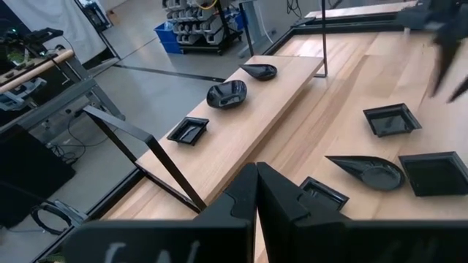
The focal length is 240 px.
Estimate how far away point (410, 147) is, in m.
0.34
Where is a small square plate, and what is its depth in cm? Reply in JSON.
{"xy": [186, 134], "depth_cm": 44.6}
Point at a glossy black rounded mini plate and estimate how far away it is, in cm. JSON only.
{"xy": [227, 95], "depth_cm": 48.3}
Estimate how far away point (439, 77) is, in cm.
30.7
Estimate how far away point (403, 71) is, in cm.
46.3
